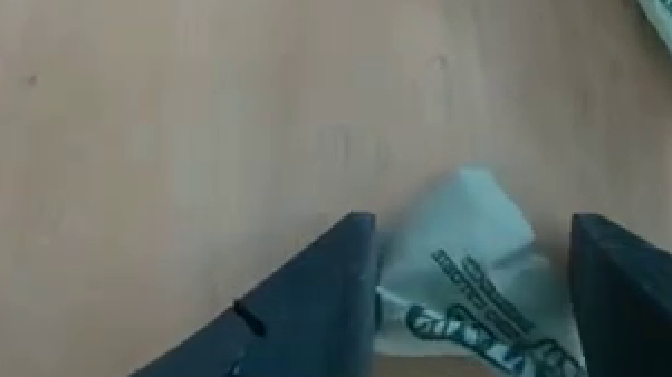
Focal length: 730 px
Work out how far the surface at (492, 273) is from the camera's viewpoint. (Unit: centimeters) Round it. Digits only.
10
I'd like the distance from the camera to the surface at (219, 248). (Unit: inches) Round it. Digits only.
4
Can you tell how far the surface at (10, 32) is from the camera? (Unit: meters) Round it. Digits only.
0.12
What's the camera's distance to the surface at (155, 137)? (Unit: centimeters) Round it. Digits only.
12
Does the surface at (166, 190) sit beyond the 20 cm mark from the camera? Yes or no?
No.
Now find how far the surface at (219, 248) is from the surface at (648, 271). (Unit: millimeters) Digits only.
62
